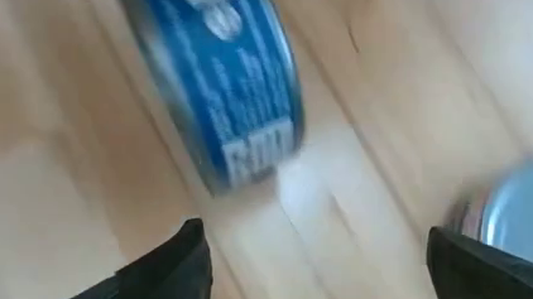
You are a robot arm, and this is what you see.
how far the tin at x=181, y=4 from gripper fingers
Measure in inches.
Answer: 2.9 inches
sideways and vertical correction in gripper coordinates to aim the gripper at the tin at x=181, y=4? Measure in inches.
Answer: left by 1.5 inches; up by 2.3 inches
